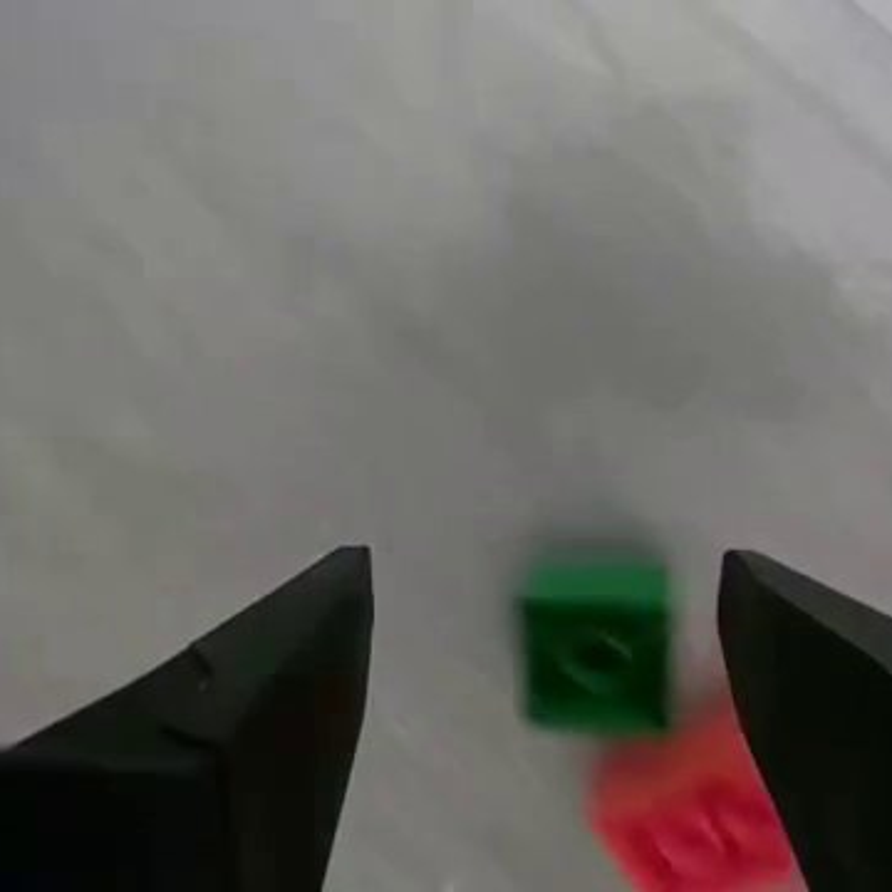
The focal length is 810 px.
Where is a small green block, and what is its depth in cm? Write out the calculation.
Location: (595, 647)
Endpoints: (593, 546), (593, 734)
Span in pixels = 734 - 546 = 188 px
Physical span: about 4.0 cm
Depth = focal length * physical span / span in pixels = 810 * 4.0 / 188 = 17.2 cm
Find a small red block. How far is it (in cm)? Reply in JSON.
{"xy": [697, 806], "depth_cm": 17.5}
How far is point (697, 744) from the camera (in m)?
0.18
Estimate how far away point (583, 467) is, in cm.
17.8
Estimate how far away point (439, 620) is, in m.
0.20
